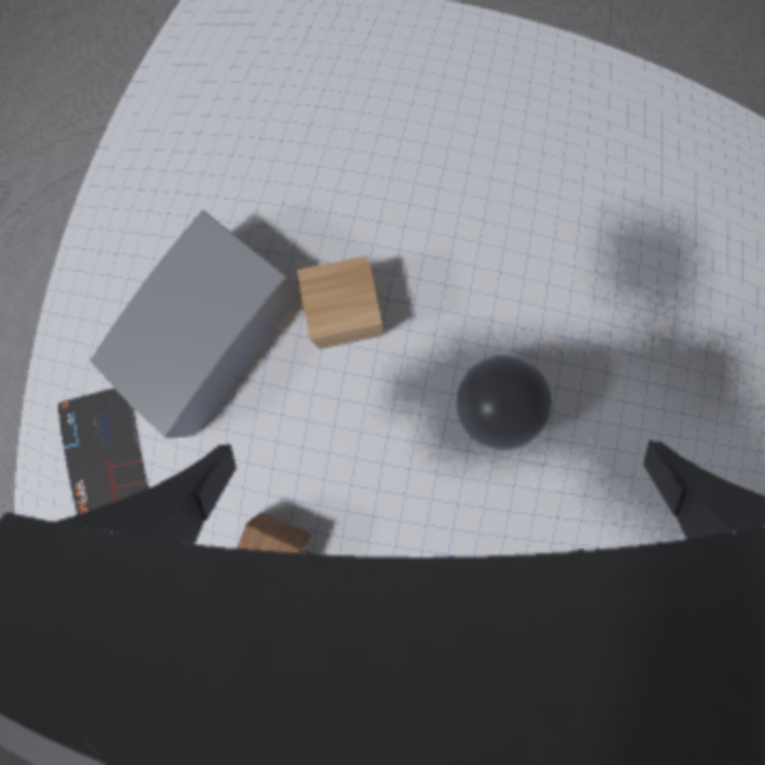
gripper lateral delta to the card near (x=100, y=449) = 181 millimeters to the left
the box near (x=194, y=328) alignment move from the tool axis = 105 millimeters to the left, 6 millimeters up
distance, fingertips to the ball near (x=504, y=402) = 85 millimeters
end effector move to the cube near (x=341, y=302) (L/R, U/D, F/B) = 41 millimeters to the left, 10 millimeters up, 101 millimeters forward
